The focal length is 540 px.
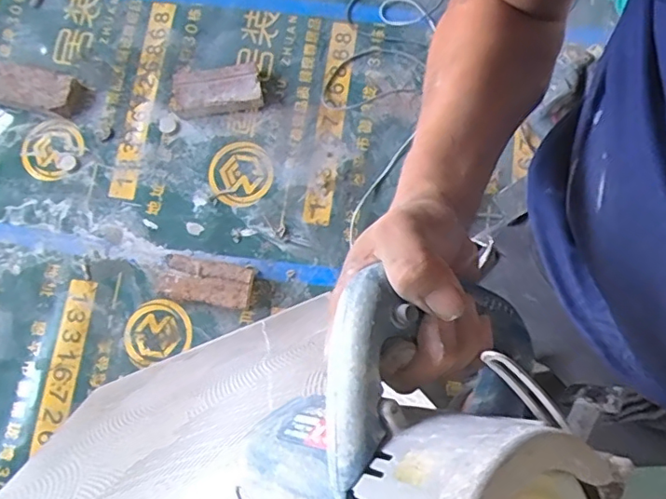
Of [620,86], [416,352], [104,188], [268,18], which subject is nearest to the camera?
[416,352]

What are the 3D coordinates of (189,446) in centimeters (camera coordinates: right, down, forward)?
(-17.7, 24.2, 65.9)

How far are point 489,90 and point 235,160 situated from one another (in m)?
1.029

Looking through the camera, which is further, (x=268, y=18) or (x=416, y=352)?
(x=268, y=18)

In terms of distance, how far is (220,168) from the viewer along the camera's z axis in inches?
52.57

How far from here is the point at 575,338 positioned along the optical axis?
0.518 meters

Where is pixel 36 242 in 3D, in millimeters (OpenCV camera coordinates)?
(-708, -17, 1260)

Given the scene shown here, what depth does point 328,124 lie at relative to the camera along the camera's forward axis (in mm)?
1384

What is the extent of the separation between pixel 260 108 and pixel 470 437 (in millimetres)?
1243

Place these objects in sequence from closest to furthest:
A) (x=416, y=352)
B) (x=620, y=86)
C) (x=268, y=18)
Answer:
(x=416, y=352) < (x=620, y=86) < (x=268, y=18)

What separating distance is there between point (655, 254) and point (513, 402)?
0.114 m

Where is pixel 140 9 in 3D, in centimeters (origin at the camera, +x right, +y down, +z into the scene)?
(-50.6, -62.9, 139.7)

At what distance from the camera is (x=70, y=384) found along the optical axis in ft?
3.938

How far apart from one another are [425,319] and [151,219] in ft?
3.694

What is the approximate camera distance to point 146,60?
1.393m

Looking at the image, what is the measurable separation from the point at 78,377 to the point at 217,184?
55.4cm

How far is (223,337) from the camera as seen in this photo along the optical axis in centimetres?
123.7

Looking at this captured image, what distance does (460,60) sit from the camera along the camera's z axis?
15.45 inches

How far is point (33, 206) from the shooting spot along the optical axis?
1.275 meters

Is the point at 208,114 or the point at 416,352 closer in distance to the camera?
the point at 416,352

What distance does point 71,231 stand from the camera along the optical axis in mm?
1277

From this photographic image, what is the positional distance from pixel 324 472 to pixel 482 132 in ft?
0.790

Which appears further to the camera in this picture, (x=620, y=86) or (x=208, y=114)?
(x=208, y=114)
